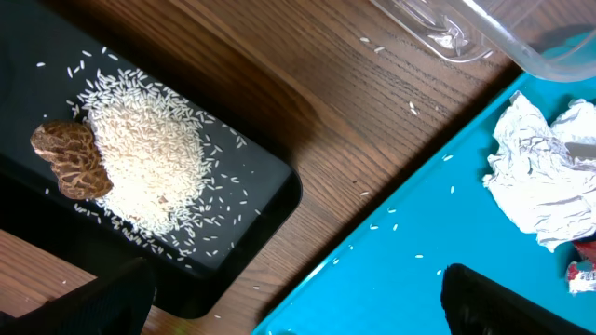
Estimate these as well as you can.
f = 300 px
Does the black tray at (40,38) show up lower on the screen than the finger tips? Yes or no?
No.
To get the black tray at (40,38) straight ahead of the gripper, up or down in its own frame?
up
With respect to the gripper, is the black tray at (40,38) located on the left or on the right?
left
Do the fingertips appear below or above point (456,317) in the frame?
Above.
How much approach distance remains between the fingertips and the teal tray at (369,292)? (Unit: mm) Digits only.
139
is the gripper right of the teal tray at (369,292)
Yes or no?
No.
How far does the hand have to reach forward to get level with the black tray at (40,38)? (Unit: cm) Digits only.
16.2
